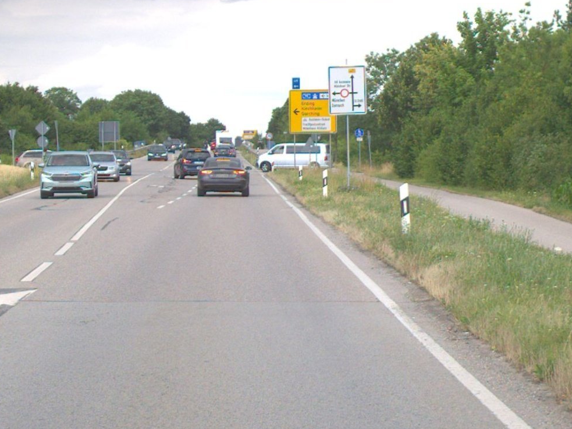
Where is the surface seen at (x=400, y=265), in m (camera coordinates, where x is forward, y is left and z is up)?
(26.22, -1.50, -0.67)

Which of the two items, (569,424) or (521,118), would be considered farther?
(521,118)

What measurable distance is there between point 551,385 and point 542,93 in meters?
62.6

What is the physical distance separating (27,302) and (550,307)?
5.82 m

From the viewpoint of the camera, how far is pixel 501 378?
13.7m

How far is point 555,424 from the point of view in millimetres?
11374

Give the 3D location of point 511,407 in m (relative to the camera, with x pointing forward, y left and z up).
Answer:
(12.02, -1.35, -1.15)

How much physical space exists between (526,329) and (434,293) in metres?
6.46

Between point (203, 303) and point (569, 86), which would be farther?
point (569, 86)

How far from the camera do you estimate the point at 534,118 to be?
2961 inches

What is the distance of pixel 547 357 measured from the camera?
1365 cm

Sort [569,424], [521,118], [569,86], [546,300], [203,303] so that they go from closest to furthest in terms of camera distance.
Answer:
[569,424] < [546,300] < [203,303] < [569,86] < [521,118]

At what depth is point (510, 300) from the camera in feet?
56.1

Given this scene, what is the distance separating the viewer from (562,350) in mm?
13679

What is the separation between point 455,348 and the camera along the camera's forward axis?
615 inches

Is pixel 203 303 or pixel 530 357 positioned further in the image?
pixel 203 303

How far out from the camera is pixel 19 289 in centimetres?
2186

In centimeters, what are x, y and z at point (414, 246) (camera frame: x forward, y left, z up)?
(2580, -166, -41)

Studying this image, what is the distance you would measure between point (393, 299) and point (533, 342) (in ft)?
22.3

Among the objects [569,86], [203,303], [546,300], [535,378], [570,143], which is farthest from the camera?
[569,86]

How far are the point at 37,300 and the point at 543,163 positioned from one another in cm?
4706

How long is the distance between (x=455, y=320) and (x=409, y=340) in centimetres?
191

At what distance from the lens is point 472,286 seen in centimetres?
1956
